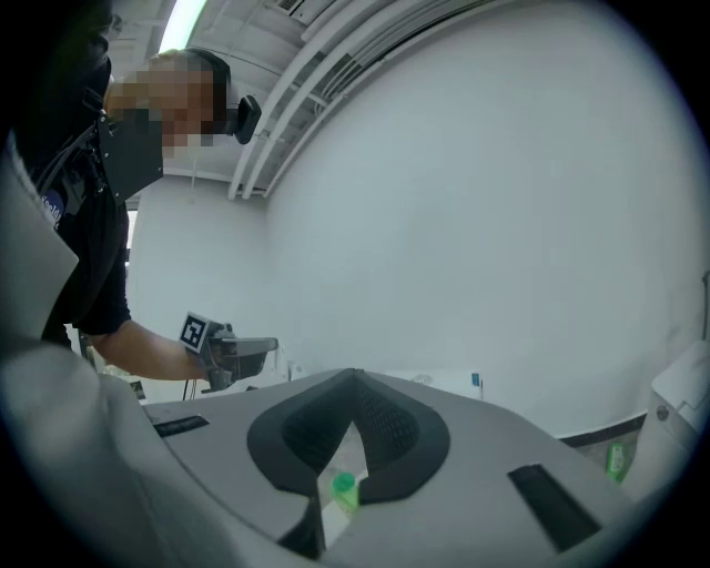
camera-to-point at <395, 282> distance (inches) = 25
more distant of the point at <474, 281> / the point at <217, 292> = point at <217, 292>
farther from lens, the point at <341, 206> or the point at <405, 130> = point at <341, 206>
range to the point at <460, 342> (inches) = 19
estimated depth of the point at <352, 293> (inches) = 31
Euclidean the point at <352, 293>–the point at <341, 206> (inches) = 19
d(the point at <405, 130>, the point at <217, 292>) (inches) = 65
